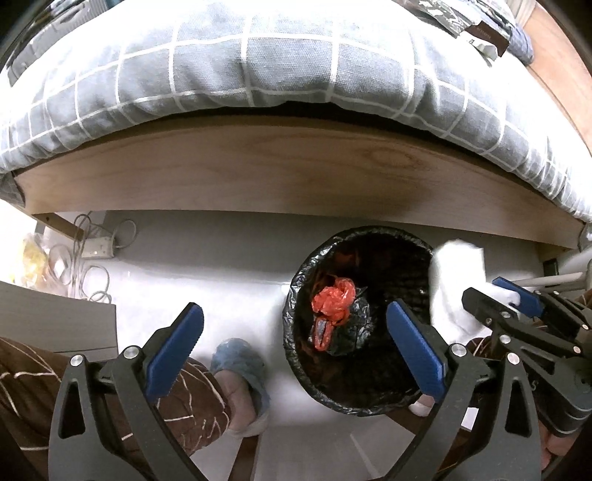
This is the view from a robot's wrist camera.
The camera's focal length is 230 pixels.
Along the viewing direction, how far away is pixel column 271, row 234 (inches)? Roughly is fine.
roughly 22 inches
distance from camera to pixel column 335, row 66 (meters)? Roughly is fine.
roughly 0.09 meters
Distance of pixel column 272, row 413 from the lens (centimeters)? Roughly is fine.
roughly 45 centimeters
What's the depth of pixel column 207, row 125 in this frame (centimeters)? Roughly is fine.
roughly 16 centimeters
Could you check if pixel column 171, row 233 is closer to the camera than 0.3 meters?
no
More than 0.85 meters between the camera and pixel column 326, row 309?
no
